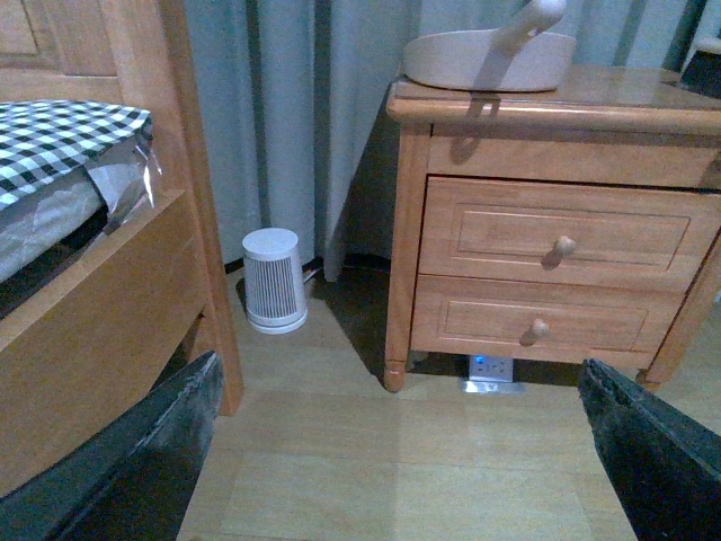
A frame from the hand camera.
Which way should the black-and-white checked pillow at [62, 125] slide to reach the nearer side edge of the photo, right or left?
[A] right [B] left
B
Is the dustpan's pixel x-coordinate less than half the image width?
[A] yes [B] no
B
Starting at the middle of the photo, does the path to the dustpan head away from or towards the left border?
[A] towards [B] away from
B
